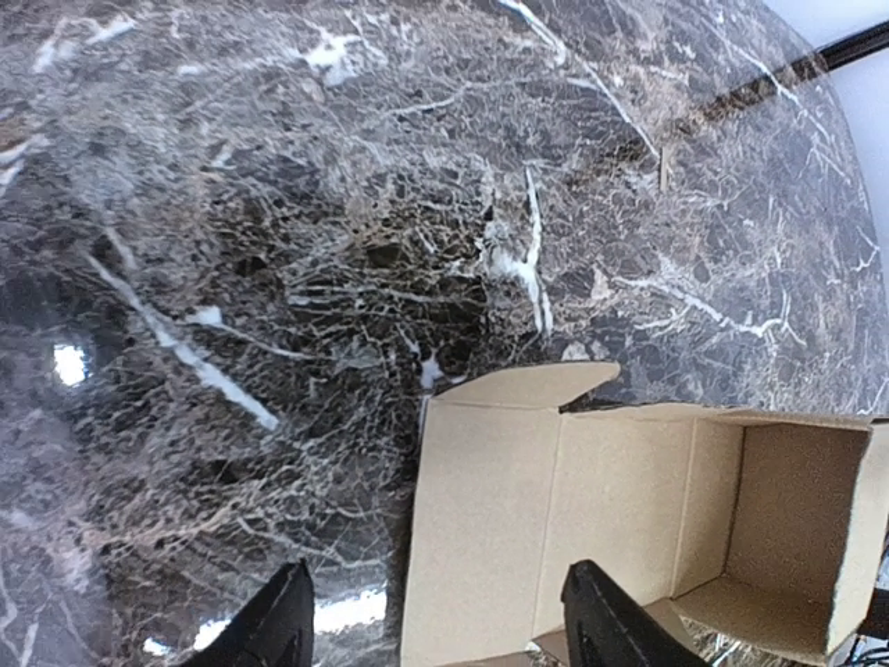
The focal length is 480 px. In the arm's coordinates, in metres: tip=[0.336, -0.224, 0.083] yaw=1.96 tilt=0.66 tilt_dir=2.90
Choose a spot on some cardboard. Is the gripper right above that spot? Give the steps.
Cardboard: pixel (745, 517)
Where the gripper would land: (358, 512)
Error right in the image: about 0.230 m
Error up in the image: about -0.047 m
Image right, in the arm's axes = (cos(yaw), sin(yaw)) = (cos(1.96), sin(1.96)) = (-0.379, 0.925)
Image up, in the arm's axes = (-sin(yaw), cos(yaw)) = (-0.925, -0.379)
Move = error right * image right + error up * image up = 0.230 * (-0.379, 0.925) + (-0.047) * (-0.925, -0.379) = (-0.044, 0.231) m
Target = tip + move = (0.336, -0.224) + (-0.044, 0.231) = (0.292, 0.007) m
Length of the move = sqrt((-0.044)^2 + 0.231^2) = 0.235 m
Lined up (within 0.02 m)? 0.235 >= 0.02, so no
